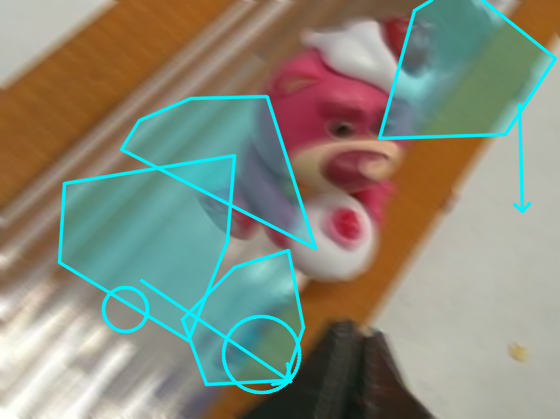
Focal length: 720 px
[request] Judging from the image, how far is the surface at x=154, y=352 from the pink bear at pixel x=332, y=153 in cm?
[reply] 6.4
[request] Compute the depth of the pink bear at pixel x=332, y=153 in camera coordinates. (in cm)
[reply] 15.6
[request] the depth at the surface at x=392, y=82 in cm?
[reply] 15.1
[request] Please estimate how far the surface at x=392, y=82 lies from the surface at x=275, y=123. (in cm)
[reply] 2.6
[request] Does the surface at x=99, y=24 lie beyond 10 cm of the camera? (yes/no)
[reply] yes
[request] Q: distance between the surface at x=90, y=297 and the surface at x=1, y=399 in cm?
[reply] 2.9
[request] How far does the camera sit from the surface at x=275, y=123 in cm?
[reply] 15.8
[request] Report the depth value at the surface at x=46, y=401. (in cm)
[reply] 16.4
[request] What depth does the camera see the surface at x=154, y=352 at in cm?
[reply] 17.5
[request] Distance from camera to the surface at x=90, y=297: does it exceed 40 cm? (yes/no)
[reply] no
